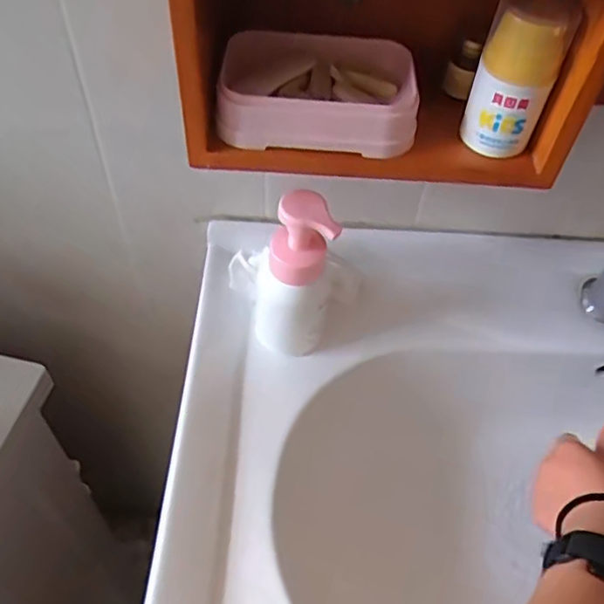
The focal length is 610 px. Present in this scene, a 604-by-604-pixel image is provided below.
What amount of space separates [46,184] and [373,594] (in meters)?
0.48

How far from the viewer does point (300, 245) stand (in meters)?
0.46

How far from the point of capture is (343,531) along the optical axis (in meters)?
0.53

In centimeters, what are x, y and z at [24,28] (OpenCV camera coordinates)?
(-21.2, -20.9, 46.2)

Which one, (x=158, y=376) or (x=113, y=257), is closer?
(x=113, y=257)

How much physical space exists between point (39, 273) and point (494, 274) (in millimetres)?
492

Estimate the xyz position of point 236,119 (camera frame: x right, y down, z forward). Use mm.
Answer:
(-41, -117, 386)

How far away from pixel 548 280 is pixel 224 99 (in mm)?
391

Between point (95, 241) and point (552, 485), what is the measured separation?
48.9 cm

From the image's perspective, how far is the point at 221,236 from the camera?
59.5 centimetres

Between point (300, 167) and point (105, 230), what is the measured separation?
30.1cm

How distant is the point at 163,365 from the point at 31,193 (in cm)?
28.7

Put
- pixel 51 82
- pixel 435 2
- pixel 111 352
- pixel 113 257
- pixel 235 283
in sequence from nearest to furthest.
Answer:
1. pixel 435 2
2. pixel 51 82
3. pixel 235 283
4. pixel 113 257
5. pixel 111 352

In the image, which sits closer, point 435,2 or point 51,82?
point 435,2

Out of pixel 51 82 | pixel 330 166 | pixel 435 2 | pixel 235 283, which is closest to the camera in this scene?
pixel 435 2

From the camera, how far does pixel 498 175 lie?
1.337 ft

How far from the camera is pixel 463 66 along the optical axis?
16.80 inches

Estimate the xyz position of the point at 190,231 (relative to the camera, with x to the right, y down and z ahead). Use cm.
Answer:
(-11.4, -7.2, 62.0)

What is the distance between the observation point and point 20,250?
0.65 m

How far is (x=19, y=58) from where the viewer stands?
1.583 feet

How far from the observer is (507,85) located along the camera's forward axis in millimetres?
363

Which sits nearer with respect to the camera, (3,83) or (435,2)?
(435,2)

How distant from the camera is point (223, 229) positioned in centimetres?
59.4
